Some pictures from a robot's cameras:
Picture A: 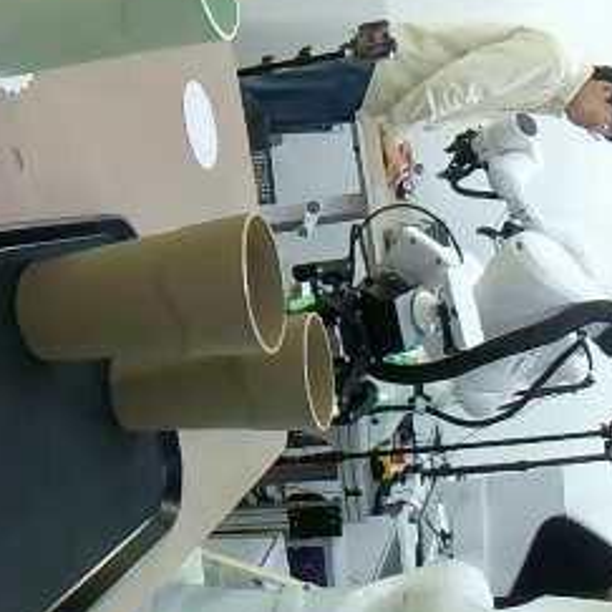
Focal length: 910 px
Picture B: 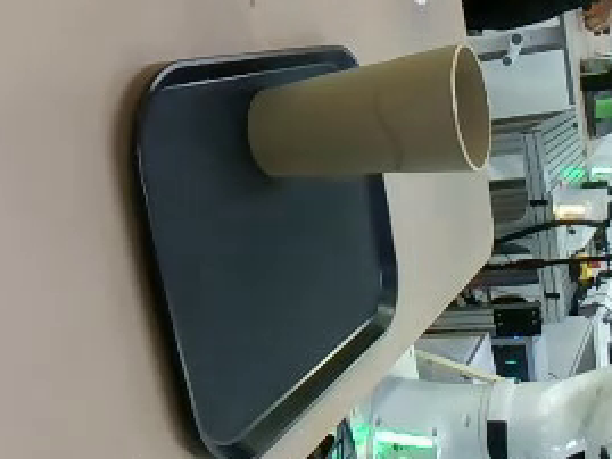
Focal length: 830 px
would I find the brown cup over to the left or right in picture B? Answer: Right
